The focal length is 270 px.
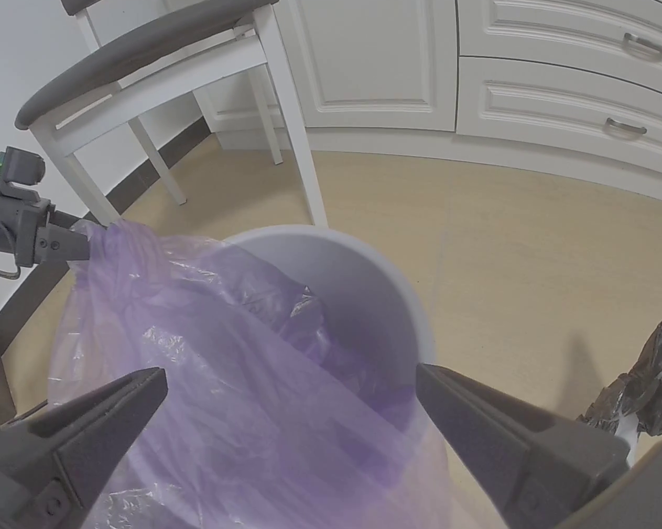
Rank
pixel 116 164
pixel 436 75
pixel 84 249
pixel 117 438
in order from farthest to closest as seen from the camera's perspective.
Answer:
pixel 116 164
pixel 436 75
pixel 84 249
pixel 117 438

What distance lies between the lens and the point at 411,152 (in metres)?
0.677

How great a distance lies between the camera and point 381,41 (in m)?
0.467

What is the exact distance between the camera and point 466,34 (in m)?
0.397

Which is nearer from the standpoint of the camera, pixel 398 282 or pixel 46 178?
pixel 398 282

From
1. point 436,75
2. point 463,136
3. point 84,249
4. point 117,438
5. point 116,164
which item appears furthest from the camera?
point 116,164

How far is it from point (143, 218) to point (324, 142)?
631 mm

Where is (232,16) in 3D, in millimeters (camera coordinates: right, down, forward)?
(-98, -273, 212)

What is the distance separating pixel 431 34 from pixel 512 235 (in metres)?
0.424

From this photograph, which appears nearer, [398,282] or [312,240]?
[398,282]

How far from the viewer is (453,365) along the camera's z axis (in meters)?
0.369

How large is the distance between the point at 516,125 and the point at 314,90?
49.0 centimetres

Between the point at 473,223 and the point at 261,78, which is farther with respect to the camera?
the point at 261,78

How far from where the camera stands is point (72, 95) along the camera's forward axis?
0.607 feet

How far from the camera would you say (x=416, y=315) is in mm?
169

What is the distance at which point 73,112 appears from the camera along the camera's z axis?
26.5cm

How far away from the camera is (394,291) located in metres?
0.188

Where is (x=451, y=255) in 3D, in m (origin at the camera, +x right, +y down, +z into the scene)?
(0.218, -0.014, 0.482)

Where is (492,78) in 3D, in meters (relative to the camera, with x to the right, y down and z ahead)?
(0.348, -0.363, 0.448)

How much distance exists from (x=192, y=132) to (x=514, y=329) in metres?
1.235

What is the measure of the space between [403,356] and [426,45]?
23.09 inches

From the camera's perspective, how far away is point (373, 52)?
1.614 ft

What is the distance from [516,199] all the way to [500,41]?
0.323 meters
